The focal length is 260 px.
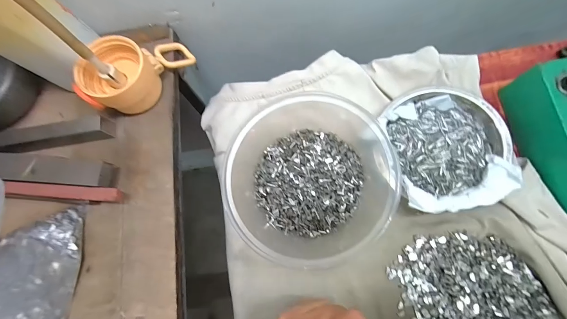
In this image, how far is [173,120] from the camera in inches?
11.26

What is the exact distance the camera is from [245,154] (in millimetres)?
263

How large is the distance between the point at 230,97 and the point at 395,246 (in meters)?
0.241

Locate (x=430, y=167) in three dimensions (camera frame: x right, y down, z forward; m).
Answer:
(0.152, 0.009, 0.273)

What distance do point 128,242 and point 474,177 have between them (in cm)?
34.5

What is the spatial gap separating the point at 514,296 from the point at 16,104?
1.667ft

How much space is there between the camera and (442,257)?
0.812 feet

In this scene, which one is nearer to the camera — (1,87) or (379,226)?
(379,226)

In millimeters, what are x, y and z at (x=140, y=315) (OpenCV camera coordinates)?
(-130, 141, 239)

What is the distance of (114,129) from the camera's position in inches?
11.20

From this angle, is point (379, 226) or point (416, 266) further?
point (416, 266)

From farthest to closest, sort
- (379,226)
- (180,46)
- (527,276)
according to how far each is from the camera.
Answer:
1. (180,46)
2. (527,276)
3. (379,226)

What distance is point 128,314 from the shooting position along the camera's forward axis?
0.240m

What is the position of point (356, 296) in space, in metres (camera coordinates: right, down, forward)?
(0.069, 0.129, 0.249)

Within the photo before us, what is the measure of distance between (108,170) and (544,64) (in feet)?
1.358

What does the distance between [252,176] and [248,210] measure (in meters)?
0.034

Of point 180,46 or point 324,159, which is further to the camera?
point 180,46

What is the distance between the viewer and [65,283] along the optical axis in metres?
0.243

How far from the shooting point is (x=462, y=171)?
0.267m

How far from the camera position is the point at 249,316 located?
0.259 metres

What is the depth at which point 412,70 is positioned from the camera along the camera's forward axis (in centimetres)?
28.9

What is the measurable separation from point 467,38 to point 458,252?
0.963 m

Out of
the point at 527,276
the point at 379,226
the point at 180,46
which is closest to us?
the point at 379,226
